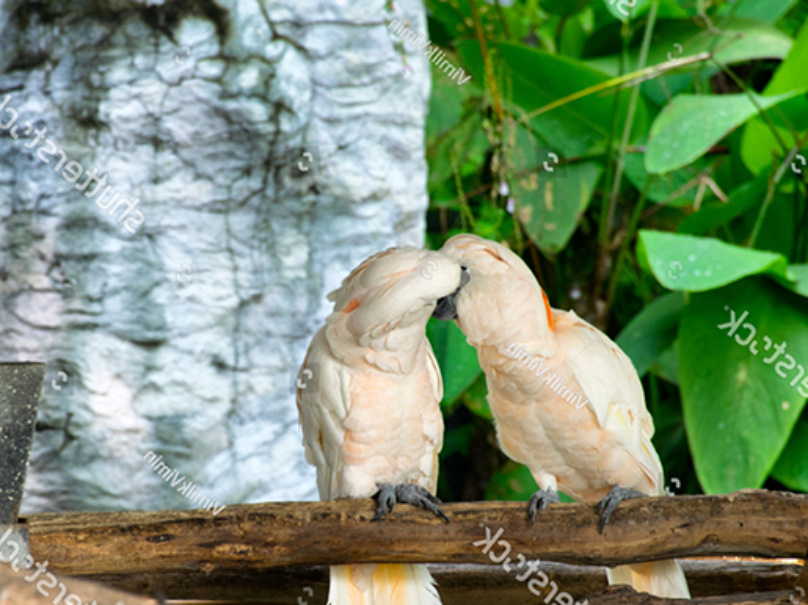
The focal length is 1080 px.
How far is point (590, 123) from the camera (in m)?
1.869
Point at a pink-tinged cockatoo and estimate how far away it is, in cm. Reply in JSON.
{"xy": [378, 430], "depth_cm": 117.7}
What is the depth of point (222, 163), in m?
1.550
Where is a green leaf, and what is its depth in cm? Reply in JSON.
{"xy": [746, 378], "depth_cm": 156.9}
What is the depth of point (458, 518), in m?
1.150
